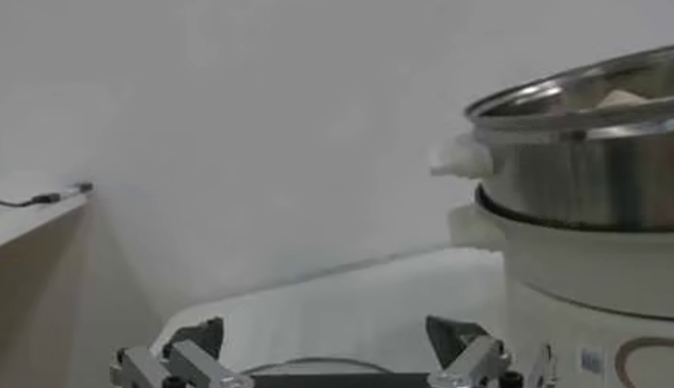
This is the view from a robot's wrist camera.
Prompt: From where this photo was taken, how far away is the steamer at (636, 166) (mm)? A rough figure will do. Format: JSON
Response: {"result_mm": 283}

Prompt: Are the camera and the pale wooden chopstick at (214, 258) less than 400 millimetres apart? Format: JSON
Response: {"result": null}

Prompt: From where the camera is, is the surface at (546, 153) the more distant one compared to the surface at (130, 84)? Format: JSON
Response: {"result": false}

